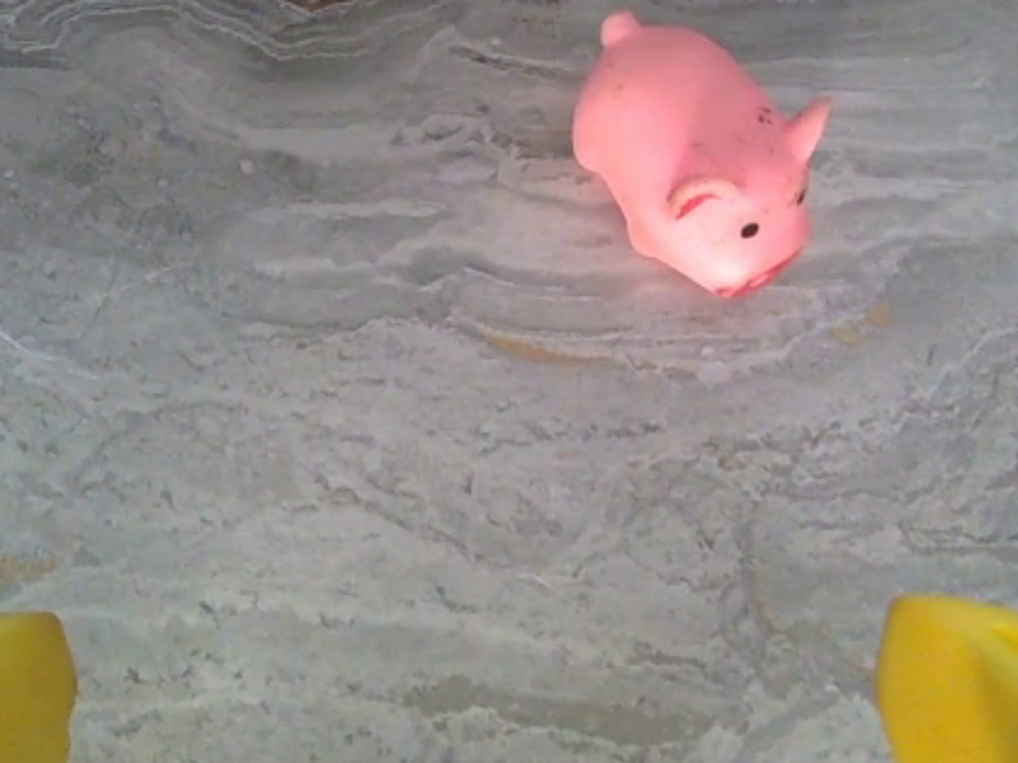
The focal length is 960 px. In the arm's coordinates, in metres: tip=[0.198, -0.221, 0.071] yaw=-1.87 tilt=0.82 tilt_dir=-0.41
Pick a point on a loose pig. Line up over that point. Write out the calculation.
Loose pig: at (686, 156)
Where the gripper would land: (424, 660)
Offset right in the image ≈ 0.038 m
Offset up in the image ≈ 0.073 m
Image right, in the arm's axes = (cos(yaw), sin(yaw)) = (cos(-1.87), sin(-1.87)) = (-0.295, -0.956)
Image up, in the arm's axes = (-sin(yaw), cos(yaw)) = (0.956, -0.295)
Move = offset right * image right + offset up * image up = 0.038 * (-0.295, -0.956) + 0.073 * (0.956, -0.295) = (0.059, -0.058) m
Goal = tip + move = (0.198, -0.221) + (0.059, -0.058) = (0.257, -0.279) m
Distance to move = sqrt(0.059^2 + (-0.058)^2) = 0.083 m
Lined up before the move (within 0.02 m)? 0.083 >= 0.02, so no
